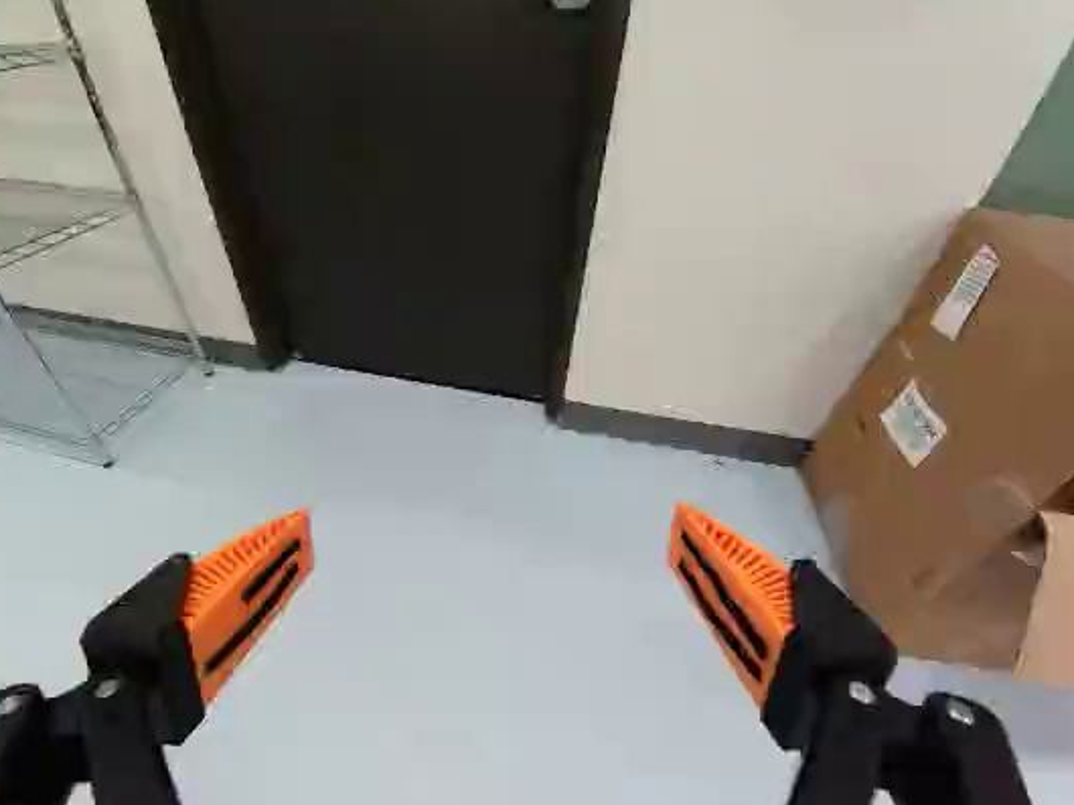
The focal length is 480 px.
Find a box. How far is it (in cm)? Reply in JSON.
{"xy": [971, 428], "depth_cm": 77.4}
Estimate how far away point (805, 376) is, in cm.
116.0
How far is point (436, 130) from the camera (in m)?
1.065
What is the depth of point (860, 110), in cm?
84.0
